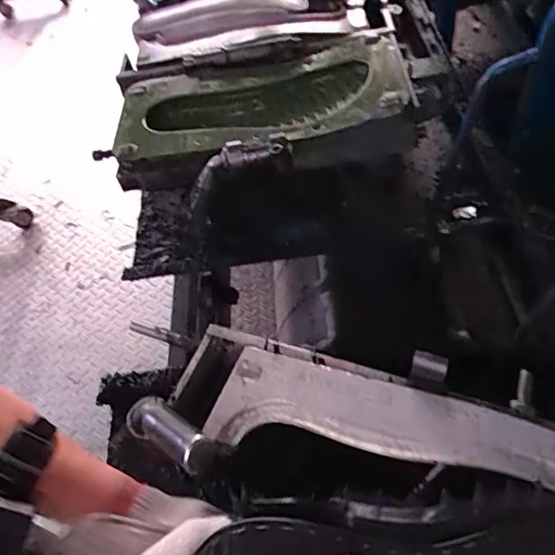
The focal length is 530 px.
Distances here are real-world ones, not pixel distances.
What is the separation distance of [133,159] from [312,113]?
22.3cm

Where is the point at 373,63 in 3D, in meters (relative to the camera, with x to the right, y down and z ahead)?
(0.116, -0.260, 0.644)

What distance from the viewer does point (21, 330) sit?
1.46 m

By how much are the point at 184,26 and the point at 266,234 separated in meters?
0.34

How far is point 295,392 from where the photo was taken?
1.372ft

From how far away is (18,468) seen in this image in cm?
40.0

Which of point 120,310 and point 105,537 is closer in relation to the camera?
point 105,537

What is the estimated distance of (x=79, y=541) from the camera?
0.36 m

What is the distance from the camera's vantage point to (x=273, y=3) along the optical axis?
794mm

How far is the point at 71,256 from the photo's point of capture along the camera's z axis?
5.251 feet

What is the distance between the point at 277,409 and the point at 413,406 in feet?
0.34

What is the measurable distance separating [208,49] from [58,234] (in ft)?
3.65

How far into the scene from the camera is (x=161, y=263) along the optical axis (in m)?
0.70

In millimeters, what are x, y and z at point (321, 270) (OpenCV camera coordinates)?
(69, -11, 840)

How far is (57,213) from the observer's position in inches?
67.93

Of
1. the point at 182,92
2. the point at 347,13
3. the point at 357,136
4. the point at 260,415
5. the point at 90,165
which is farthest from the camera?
the point at 90,165

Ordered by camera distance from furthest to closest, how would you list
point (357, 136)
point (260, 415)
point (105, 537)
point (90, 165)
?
point (90, 165) → point (357, 136) → point (260, 415) → point (105, 537)

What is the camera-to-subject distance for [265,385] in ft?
1.40

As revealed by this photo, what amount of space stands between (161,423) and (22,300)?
132.1 centimetres

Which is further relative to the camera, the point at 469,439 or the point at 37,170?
the point at 37,170

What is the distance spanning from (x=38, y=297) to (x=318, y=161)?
118.5 cm

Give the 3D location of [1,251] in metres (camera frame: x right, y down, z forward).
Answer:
(-0.867, -0.083, 1.663)

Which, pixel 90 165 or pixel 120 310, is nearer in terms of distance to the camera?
pixel 120 310
